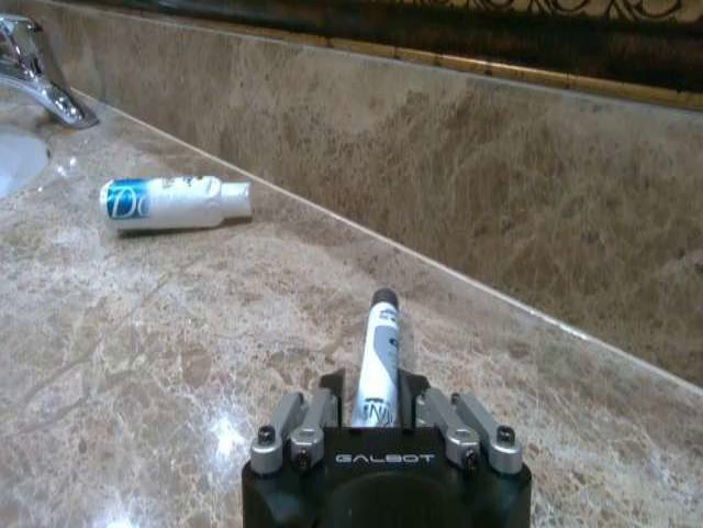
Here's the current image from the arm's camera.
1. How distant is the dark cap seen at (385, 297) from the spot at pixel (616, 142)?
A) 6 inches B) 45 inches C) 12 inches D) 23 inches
A)
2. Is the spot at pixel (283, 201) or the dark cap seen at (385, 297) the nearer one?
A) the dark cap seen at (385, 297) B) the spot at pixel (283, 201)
A)
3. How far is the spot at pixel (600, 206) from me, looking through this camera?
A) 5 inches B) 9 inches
B)
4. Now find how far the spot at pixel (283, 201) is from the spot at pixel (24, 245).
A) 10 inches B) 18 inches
A)
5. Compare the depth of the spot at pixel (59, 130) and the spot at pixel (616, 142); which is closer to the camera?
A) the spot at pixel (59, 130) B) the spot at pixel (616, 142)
B)
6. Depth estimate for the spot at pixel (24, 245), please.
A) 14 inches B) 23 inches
A)
